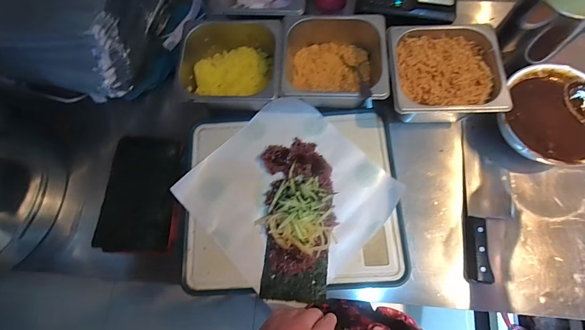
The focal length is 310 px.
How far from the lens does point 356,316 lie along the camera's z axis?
2.060 ft

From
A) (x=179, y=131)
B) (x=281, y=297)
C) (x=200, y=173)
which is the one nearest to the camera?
(x=281, y=297)

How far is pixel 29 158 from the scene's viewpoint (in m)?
0.530

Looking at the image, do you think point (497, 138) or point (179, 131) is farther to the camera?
point (179, 131)

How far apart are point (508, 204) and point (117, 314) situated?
4.567ft

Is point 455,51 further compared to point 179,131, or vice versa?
point 179,131

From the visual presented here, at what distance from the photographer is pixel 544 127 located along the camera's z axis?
51.4 cm

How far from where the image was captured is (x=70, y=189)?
0.583m

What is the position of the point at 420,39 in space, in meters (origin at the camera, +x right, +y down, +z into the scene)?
(0.218, -0.215, 0.524)

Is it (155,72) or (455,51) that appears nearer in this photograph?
(455,51)

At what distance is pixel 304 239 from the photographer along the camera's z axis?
47.4 centimetres

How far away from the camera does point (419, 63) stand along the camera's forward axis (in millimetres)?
517

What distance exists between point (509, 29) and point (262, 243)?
569mm

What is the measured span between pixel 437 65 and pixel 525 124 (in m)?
0.193

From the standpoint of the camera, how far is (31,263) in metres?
0.540

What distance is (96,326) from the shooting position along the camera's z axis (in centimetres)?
119.8

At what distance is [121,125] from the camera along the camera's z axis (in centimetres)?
65.0

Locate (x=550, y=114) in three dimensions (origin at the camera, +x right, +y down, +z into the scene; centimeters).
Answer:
(43.0, -8.4, 51.2)

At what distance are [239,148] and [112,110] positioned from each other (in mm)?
308

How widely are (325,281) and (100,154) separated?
0.509 metres

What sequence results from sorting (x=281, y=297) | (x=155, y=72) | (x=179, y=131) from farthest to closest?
(x=179, y=131) > (x=155, y=72) > (x=281, y=297)

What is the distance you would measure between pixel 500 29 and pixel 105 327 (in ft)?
5.174

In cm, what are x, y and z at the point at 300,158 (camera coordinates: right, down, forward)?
(1.3, -1.0, 52.3)
